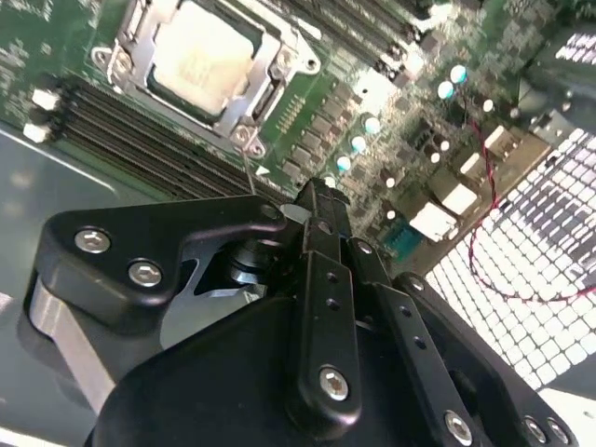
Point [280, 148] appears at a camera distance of 8 inches.
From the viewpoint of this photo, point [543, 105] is 7 inches away.
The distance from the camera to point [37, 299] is 3 inches.
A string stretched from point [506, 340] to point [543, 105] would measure 5 inches.
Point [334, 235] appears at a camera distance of 5 inches.
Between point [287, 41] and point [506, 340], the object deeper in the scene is point [287, 41].
